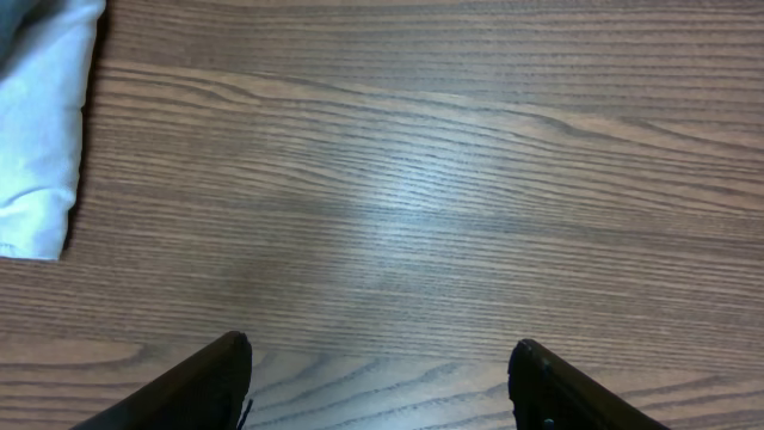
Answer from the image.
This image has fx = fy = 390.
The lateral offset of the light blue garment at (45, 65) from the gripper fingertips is 16.1 centimeters left.
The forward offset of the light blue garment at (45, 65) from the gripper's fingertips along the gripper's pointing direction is 12.6 centimeters.
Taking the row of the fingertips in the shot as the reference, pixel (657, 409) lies below it.
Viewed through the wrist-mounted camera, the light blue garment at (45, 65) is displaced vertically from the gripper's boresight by 5.6 centimeters up.
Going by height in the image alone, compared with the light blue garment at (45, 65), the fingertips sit lower.
